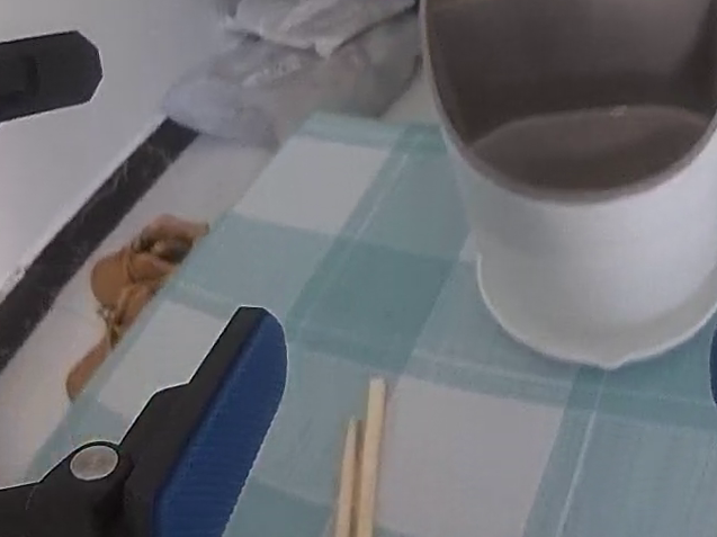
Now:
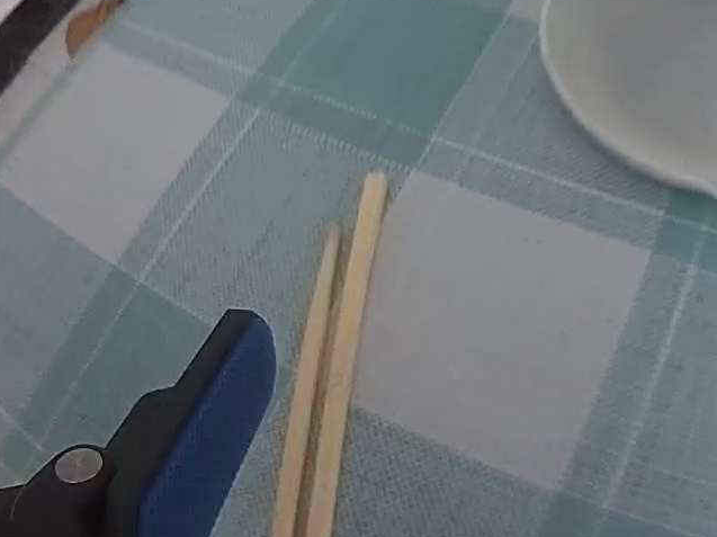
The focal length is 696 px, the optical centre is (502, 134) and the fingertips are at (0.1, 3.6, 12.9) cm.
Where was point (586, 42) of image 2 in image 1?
[502, 284]
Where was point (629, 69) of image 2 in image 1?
[530, 297]
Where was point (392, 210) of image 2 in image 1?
[391, 402]
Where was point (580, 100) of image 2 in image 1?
[506, 318]
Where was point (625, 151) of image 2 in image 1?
[539, 347]
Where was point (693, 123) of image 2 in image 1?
[577, 324]
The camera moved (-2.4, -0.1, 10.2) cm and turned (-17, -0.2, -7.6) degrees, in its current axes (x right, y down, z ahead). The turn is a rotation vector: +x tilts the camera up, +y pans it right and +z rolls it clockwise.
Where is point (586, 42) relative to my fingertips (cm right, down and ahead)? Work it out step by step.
Match in image 1: (502, 284)
Lens distortion: small
Corrected for the turn = (502, 284) rotated by (17, 0.2, 7.6) degrees = (499, 75)
Disparity in x = 499 - 586 = -87 px
Pixels from centre = 499 - 502 = -3 px
Depth = (focal length * move right - pixels from centre * move ahead) / disparity = (696 * (-2.4) - (-3) * 10.2) / (-87) = (-1670.4 - (-30.6)) / (-87) = -1639.8 / (-87) = 18.8 cm
Right of the camera = (x - centre x) * depth / focal length = (586 - 502) * 18.8 / 696 = 2.3 cm
Down from the camera = (y - centre y) * depth / focal length = (42 - 134) * 18.8 / 696 = -2.5 cm
Offset = (right, down, depth) - fingertips = (2.3, -2.5, 18.8) - (0.1, 3.6, 12.9) = (2.2, -6.1, 5.9) cm
Is that point where the fingertips would close? no
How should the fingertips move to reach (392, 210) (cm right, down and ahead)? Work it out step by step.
Match in image 1: (391, 402)
Lens distortion: too large to triangulate
Estimated depth ~ 19.8 cm
Right of the camera = (x - centre x) * depth / focal length = (392 - 502) * 19.8 / 696 = -3.1 cm
Down from the camera = (y - centre y) * depth / focal length = (210 - 134) * 19.8 / 696 = 2.2 cm
Offset = (right, down, depth) - fingertips = (-3.1, 2.2, 19.8) - (0.1, 3.6, 12.9) = (-3.2, -1.4, 6.9) cm
Is that point where the fingertips would close? no
